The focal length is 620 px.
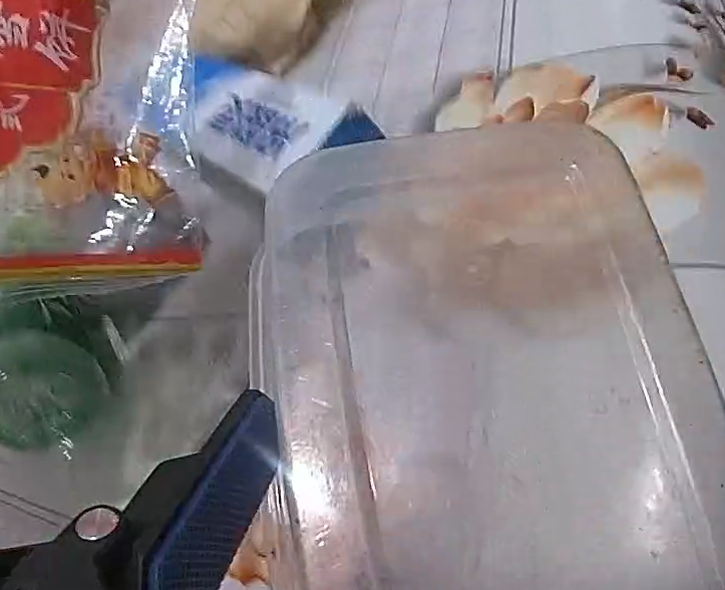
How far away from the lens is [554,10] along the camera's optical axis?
235 millimetres

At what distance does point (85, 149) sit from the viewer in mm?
158

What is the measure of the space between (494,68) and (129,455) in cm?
22.2

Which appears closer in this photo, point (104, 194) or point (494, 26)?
point (104, 194)

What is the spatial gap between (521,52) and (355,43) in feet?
0.331

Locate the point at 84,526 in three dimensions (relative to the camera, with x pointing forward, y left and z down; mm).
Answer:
(80, 42, 34)

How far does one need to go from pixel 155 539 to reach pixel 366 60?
0.834 feet

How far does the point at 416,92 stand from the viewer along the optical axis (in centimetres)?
25.4

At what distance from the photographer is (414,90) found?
25.5cm

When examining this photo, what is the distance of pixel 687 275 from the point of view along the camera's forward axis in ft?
0.518

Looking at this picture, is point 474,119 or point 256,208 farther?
point 256,208

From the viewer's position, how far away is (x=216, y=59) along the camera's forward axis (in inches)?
11.50

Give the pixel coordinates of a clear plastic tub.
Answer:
(499,450)

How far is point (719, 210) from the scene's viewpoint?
0.536 ft

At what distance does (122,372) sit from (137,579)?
0.212 m

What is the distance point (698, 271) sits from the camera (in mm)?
157

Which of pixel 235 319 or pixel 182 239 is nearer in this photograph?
pixel 182 239

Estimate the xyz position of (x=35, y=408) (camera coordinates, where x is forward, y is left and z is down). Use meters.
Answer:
(0.229, 0.138, 0.049)
